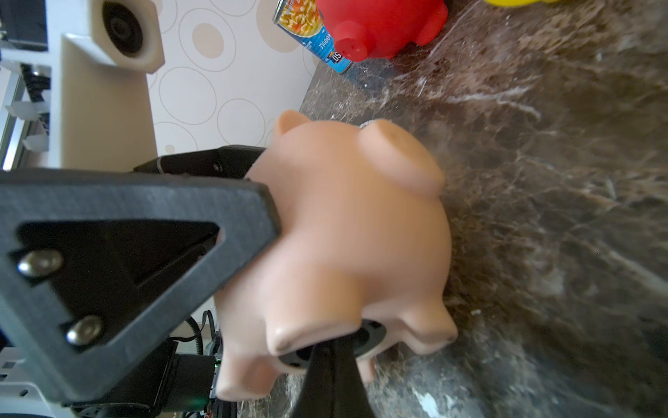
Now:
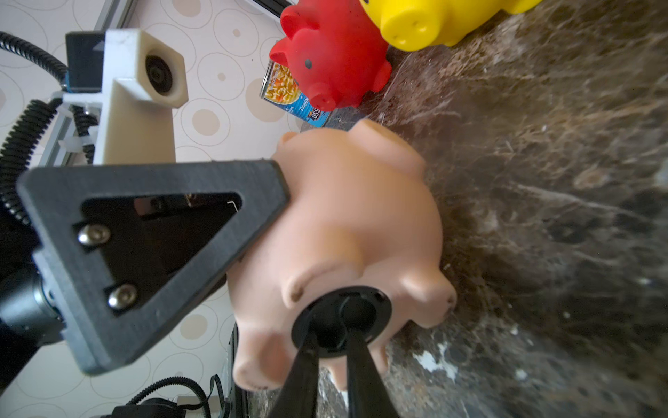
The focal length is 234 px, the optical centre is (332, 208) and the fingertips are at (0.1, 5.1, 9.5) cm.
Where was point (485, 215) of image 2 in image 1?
[546, 271]
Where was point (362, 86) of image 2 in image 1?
[403, 34]
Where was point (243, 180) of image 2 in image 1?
[223, 209]
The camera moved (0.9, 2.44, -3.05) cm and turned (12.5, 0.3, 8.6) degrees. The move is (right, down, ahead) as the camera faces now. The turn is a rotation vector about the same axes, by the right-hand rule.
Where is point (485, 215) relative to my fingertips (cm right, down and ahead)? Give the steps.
In image 1: (546, 271)
Lens distortion: small
Corrected for the turn = (546, 271) rotated by (-12.5, -0.3, -8.6) degrees = (570, 293)
Shift in x = 570 - 485 = 85 px
Pixels from centre = 570 - 332 = 238 px
Depth = (focal length · move right - pixels from centre · move ahead) / shift = (234 · 0.9 - 238 · (-3.05)) / 85 = (210.6 - (-725.9)) / 85 = 936.5 / 85 = 11.0 cm
Right of the camera = (x - centre x) · depth / focal length = (485 - 332) · 11.0 / 234 = 7.2 cm
Down from the camera = (y - centre y) · depth / focal length = (215 - 208) · 11.0 / 234 = 0.3 cm
From the fingertips = (right, down, depth) - fingertips = (7.2, 0.3, 11.0) - (0.1, 5.1, 9.5) = (7.1, -4.8, 1.5) cm
Between the fingers? no
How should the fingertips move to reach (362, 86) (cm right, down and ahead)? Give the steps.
In image 1: (403, 34)
Lens distortion: small, but non-square pixels can throw off triangulation
Depth by eye ≈ 23.3 cm
Right of the camera ≈ 2.9 cm
Down from the camera ≈ -11.3 cm
From the fingertips = (right, down, depth) - fingertips = (2.9, -11.3, 23.3) - (0.1, 5.1, 9.5) = (2.8, -16.4, 13.8) cm
Between the fingers? no
